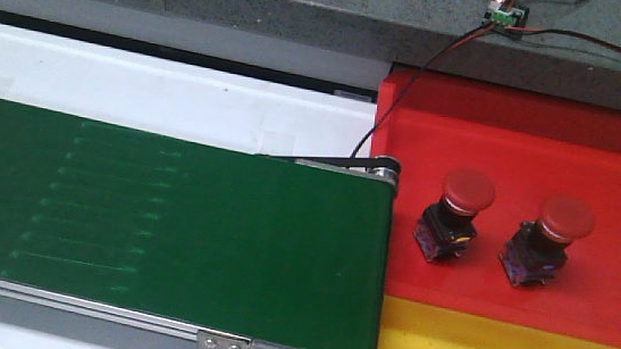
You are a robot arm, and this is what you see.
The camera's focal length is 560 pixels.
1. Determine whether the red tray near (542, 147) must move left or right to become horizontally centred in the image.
left
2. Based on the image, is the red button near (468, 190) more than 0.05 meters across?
no
